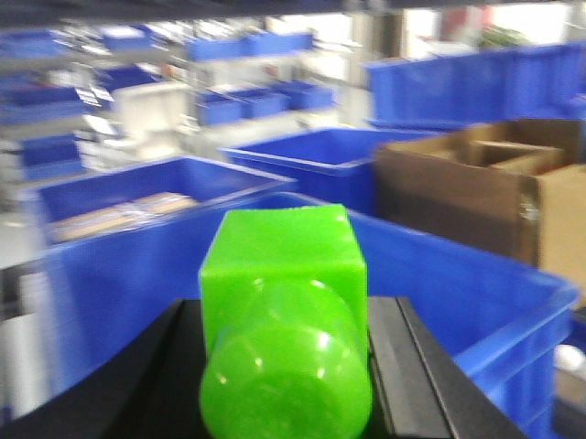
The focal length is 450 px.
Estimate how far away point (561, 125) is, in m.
0.782
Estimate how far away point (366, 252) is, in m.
0.519
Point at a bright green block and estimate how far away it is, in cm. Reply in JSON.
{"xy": [284, 272], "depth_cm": 8.3}
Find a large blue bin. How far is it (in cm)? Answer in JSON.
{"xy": [495, 311], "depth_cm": 38.8}
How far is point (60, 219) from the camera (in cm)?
90.5
